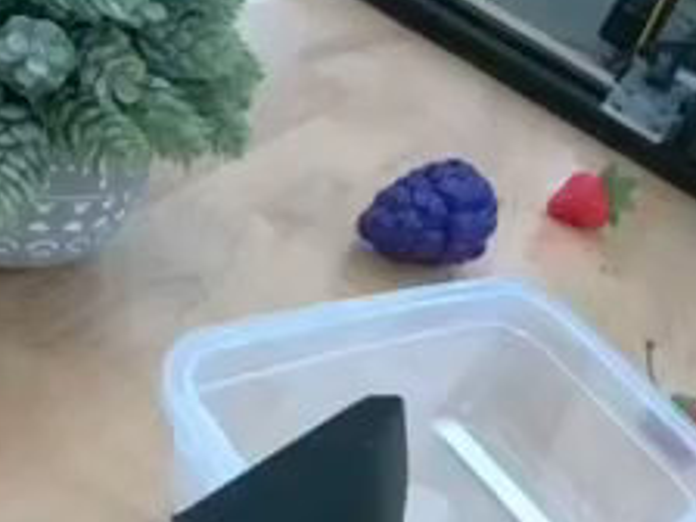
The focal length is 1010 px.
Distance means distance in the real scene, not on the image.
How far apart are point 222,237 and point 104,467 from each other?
13.9 cm

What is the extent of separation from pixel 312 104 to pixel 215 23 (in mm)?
244

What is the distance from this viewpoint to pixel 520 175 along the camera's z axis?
0.61 meters

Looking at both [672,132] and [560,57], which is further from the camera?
[560,57]

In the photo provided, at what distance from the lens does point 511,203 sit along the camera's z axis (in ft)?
1.86

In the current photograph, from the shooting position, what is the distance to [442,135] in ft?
2.00

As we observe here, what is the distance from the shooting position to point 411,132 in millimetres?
594

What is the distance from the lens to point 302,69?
1.981 feet

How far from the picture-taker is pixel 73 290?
370mm

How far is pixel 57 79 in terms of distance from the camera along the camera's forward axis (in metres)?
0.29

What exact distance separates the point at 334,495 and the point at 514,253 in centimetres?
44.4

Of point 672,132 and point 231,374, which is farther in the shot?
point 672,132

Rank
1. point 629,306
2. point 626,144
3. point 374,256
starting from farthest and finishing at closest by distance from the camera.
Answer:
point 626,144
point 629,306
point 374,256

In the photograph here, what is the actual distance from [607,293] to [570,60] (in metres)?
0.32

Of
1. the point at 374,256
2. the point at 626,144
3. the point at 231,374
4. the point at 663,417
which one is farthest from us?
the point at 626,144

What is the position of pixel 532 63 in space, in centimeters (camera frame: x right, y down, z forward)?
(13.9, -14.7, 74.1)

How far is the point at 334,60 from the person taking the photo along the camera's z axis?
2.068 ft

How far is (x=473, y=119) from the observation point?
0.65 meters

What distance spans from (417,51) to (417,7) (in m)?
0.06

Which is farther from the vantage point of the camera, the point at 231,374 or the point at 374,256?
the point at 374,256

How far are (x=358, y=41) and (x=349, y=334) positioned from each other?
1.295ft

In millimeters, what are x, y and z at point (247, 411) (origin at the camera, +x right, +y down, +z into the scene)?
(-27, 44, 304)

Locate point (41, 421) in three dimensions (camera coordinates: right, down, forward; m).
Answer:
(-0.087, 0.047, 0.317)
